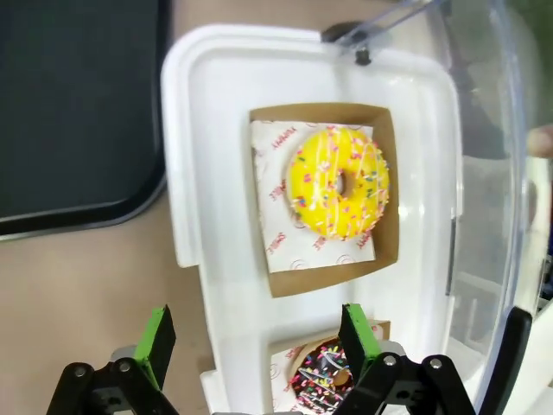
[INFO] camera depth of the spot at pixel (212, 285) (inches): 9.4
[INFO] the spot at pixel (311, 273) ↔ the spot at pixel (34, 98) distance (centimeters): 27.6
